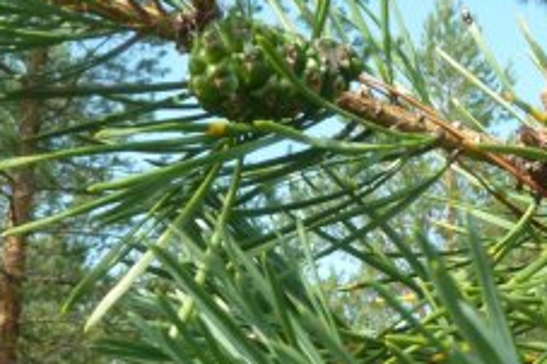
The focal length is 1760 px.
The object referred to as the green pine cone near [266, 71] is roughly 0.038 m long.
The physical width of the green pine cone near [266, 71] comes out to 0.021 m.
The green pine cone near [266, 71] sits 0.394 m from the camera.
